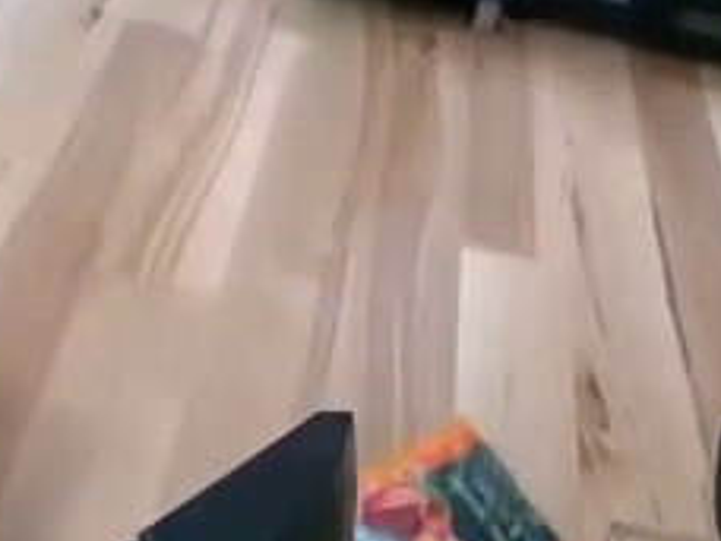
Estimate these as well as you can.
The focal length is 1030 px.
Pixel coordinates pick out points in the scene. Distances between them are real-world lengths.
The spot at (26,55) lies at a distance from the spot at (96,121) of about 0.054 metres.
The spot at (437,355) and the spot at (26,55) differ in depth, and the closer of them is the spot at (437,355).
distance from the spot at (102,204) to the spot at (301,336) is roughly 0.097 metres
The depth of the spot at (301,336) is 0.365 metres.
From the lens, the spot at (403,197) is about 0.432 metres away.
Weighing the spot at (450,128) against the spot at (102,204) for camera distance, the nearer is the spot at (102,204).
